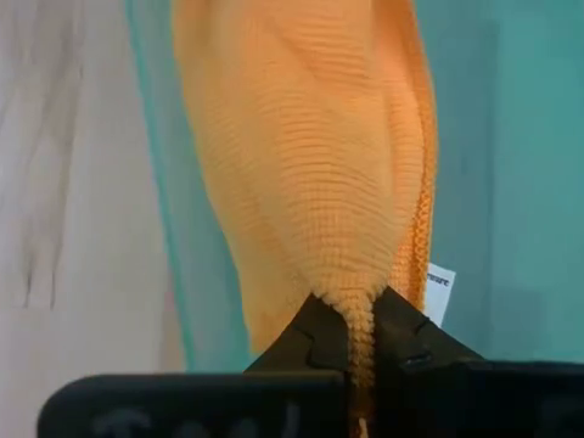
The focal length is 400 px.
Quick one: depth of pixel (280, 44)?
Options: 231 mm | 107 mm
107 mm
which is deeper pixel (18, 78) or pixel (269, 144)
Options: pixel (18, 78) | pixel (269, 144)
pixel (18, 78)
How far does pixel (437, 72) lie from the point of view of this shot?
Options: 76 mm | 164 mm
164 mm
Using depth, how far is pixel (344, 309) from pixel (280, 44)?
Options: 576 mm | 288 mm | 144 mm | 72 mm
72 mm
